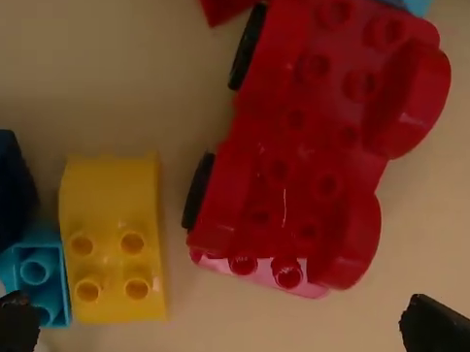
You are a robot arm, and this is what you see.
fingers to the smaller yellow block located at 113,255 how far
Measure in inches. A rough figure will do.
Answer: Approximately 2 inches.
